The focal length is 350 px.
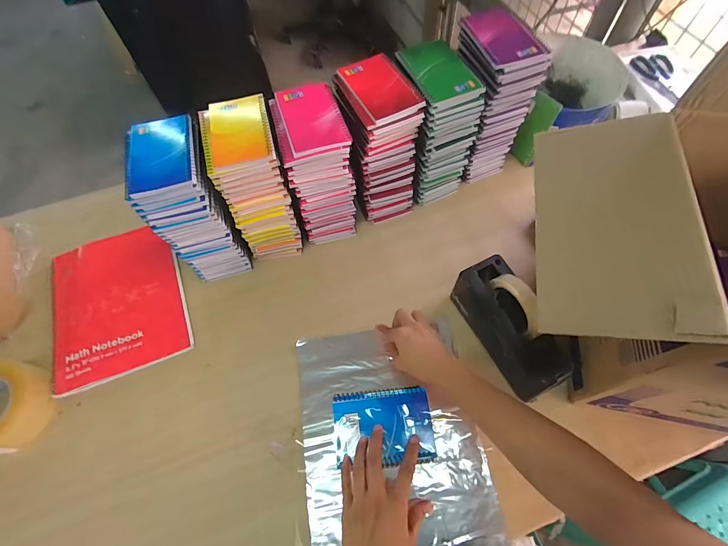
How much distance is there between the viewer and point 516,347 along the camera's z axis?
0.50m

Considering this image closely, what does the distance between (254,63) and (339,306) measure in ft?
6.35

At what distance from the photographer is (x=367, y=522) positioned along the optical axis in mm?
395

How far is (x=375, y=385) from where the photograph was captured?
560mm

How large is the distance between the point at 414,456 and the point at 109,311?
0.56 metres

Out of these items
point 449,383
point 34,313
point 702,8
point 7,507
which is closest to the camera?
point 449,383

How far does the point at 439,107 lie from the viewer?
1.702ft

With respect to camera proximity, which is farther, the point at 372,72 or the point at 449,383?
the point at 372,72

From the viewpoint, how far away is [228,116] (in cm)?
50.7

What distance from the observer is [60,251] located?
72.8 centimetres

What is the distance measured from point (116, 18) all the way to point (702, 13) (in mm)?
2174

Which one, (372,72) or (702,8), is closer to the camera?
(372,72)

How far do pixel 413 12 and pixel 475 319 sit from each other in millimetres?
2362

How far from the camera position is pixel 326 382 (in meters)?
0.57

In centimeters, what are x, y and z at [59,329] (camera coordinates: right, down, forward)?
(-52.7, 9.8, 61.2)

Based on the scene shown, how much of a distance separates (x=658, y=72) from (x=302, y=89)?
32.39 inches

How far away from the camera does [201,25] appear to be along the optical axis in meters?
1.77

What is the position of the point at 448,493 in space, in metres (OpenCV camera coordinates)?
(0.118, 0.306, 0.491)

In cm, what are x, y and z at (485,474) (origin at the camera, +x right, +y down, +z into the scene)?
(16.9, 28.1, 49.3)

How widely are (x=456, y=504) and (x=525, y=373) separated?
202mm

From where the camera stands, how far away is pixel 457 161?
651 millimetres

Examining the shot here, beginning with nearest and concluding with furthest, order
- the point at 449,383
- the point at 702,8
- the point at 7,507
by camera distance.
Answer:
1. the point at 449,383
2. the point at 7,507
3. the point at 702,8
